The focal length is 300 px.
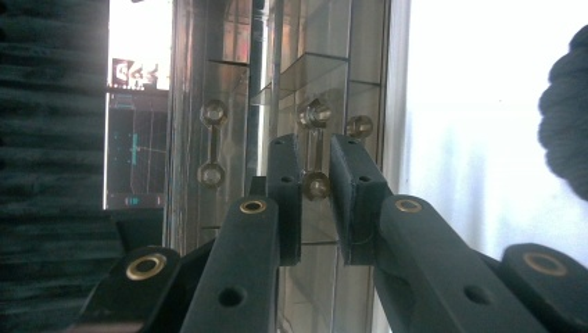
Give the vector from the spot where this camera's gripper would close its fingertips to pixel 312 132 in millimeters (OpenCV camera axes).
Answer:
(-2, -17, 23)

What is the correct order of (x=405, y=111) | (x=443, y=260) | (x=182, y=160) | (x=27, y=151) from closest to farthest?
(x=443, y=260) < (x=182, y=160) < (x=405, y=111) < (x=27, y=151)

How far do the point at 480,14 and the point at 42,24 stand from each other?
2460 mm

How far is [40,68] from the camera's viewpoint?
1.825 m

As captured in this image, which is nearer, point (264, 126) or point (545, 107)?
point (545, 107)

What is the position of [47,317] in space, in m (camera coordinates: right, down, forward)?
(-1.593, 0.972, 1.934)

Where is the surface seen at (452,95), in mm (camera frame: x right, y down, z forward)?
(62, -28, 117)

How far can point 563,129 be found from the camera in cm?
7.1

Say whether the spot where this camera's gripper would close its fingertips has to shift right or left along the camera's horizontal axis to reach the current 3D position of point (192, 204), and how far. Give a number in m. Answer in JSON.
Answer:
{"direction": "left", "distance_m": 0.053}

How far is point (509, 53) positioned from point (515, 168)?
37 millimetres

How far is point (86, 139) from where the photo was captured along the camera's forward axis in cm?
190.2

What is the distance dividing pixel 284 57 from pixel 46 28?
2.390 metres

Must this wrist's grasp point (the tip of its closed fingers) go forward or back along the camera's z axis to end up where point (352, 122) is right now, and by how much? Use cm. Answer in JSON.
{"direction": "forward", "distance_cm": 3.3}

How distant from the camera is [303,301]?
13.9 centimetres

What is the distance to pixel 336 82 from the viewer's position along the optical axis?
0.137 metres

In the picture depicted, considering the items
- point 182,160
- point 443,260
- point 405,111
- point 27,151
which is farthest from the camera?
point 27,151

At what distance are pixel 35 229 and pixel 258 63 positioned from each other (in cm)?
241.8

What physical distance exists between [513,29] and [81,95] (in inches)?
90.50

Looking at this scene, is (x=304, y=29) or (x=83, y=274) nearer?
(x=304, y=29)

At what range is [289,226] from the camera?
7.9 centimetres

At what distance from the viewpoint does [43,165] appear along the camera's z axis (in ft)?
6.090

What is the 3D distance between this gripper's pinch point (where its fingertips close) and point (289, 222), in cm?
3.6

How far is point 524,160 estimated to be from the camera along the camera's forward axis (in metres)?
0.090

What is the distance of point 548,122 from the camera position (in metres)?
0.073

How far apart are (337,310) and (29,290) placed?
2.548m

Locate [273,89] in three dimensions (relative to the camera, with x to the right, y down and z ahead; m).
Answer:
(-0.009, -0.033, 0.127)

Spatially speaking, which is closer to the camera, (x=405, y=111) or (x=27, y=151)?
(x=405, y=111)
